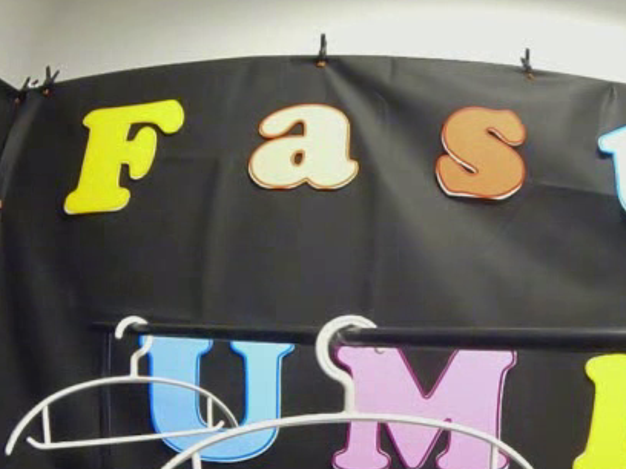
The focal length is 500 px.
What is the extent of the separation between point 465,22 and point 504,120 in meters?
0.45

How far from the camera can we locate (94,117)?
1140 mm

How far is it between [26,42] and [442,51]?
1.30m

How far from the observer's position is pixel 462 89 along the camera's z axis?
3.617 ft

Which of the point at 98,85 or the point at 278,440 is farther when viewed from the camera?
the point at 98,85

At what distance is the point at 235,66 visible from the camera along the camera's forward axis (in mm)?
1159

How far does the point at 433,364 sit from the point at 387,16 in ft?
3.52

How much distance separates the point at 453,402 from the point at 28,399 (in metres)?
0.95

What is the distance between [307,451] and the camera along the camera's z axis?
84.8 cm

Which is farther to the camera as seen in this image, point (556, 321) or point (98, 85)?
point (98, 85)

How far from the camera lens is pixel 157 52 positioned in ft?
4.11

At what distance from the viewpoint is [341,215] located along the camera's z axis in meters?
1.01

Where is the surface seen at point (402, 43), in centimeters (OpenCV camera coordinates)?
(21.9, -59.4, 122.0)

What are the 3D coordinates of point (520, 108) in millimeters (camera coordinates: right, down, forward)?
(482, -366, 1076)

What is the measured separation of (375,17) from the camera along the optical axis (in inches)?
49.99

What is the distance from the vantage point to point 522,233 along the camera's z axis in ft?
3.18

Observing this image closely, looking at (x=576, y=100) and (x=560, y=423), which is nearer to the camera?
(x=560, y=423)

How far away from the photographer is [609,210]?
96.9 centimetres

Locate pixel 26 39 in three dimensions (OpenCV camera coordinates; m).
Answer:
(-0.960, -0.783, 1.306)

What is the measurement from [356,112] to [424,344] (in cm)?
85.8

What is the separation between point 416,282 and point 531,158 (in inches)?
16.96
